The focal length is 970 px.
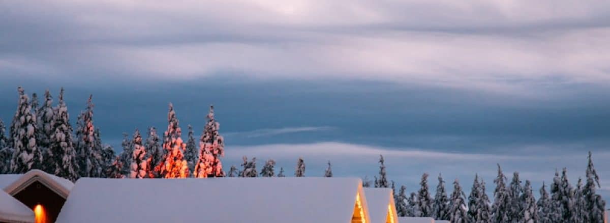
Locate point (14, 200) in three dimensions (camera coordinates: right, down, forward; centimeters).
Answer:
(-1309, 403, 4381)

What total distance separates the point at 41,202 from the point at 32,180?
1.14 m

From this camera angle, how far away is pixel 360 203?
4425 cm

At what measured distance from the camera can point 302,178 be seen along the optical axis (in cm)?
4462

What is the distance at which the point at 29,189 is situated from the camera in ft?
154

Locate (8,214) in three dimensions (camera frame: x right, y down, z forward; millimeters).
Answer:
(-12538, 4330, 41031)

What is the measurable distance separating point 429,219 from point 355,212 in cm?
2480

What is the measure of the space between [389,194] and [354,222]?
8819 mm

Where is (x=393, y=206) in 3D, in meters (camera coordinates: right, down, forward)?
(4.95, 5.33, 54.53)

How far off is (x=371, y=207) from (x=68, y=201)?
1604 cm

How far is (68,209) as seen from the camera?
45688mm

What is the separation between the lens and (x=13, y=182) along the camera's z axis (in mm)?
46000

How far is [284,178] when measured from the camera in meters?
44.7

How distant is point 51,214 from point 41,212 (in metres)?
0.46

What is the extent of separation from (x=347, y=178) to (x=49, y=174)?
14802 millimetres

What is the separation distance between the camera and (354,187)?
1690 inches

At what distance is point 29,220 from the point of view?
4409 cm

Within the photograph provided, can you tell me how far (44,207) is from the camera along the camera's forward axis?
47000 mm
